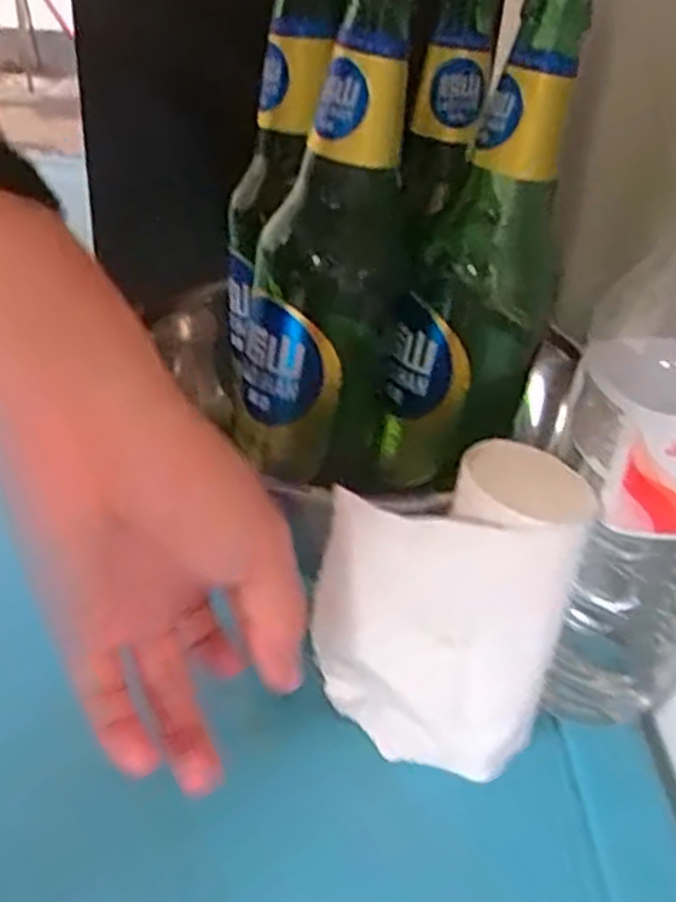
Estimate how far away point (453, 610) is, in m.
0.288
